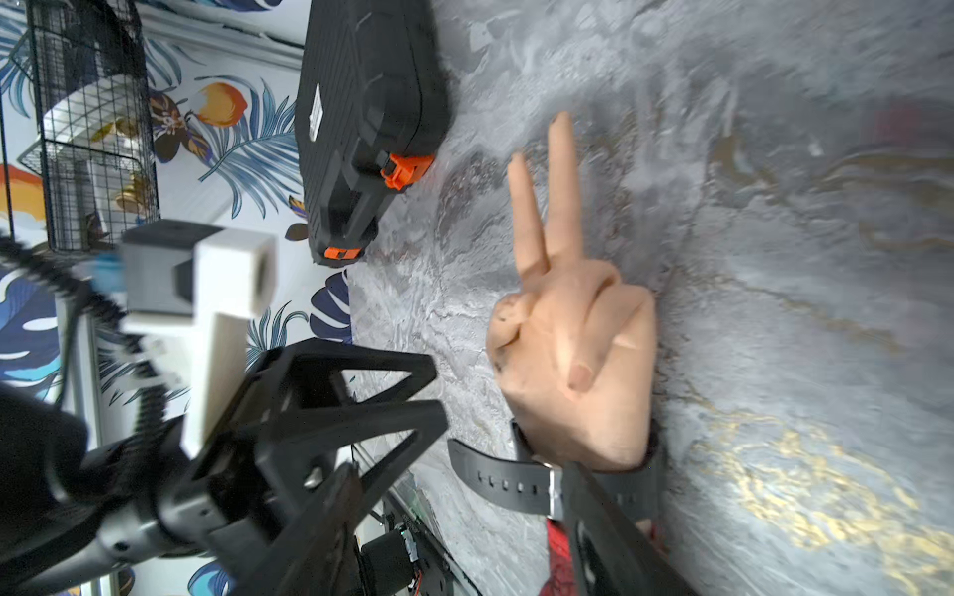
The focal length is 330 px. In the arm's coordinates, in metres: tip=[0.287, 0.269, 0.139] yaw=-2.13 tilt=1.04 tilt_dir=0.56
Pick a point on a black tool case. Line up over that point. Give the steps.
Black tool case: pixel (372, 116)
Where the gripper would land: (637, 410)
Error right in the picture ≈ -0.215 m
Error up in the picture ≈ 0.176 m
Picture right, in the arm's axes = (cos(yaw), sin(yaw)) = (cos(-2.13), sin(-2.13)) = (-0.531, -0.848)
Picture up, in the arm's axes = (-sin(yaw), cos(yaw)) = (0.848, -0.531)
Move = error right × picture right + error up × picture up = -0.215 × (-0.531, -0.848) + 0.176 × (0.848, -0.531) = (0.263, 0.089) m
New position = tip + move = (0.287, 0.269) + (0.263, 0.089) = (0.550, 0.358) m
Length of the move = √(0.263² + 0.089²) = 0.278 m
Lined up to begin with (within 0.02 m)? 0.278 ≥ 0.02, so no
